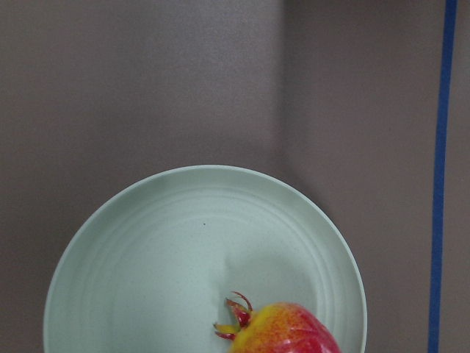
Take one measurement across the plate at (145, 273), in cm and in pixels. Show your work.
Real span: about 20.8 cm
Edge pixels: (61, 259), (353, 259)
Span in the image = 353 - 61 = 292 px
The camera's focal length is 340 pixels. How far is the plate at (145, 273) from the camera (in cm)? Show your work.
Depth = focal length * real span / span in the image = 340 * 20.8 / 292 = 24.2 cm
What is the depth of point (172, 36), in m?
0.269
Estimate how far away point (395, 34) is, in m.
0.292
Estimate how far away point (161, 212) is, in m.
0.254
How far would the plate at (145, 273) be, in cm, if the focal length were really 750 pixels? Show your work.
Depth = focal length * real span / span in the image = 750 * 20.8 / 292 = 53.4 cm
